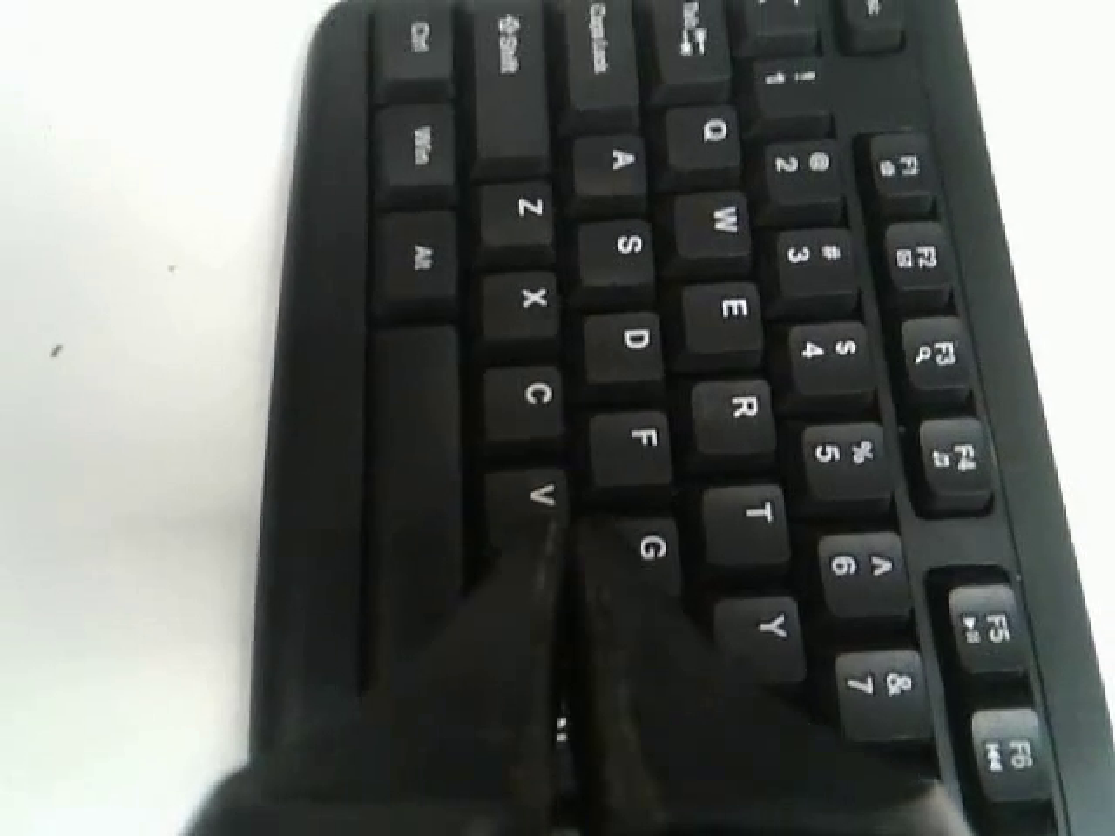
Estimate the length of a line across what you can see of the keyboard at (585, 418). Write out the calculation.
True size: about 14.1 cm
Edges: (270, 418), (1042, 418)
Size in pixels = 1042 - 270 = 772 px
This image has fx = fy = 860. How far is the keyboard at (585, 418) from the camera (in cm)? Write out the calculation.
Depth = focal length * true size / size in pixels = 860 * 14.1 / 772 = 15.7 cm
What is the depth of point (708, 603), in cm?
14.4
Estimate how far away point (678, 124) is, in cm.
16.9
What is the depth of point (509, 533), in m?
0.15
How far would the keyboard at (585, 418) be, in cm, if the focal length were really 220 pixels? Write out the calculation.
Depth = focal length * true size / size in pixels = 220 * 14.1 / 772 = 4.0 cm
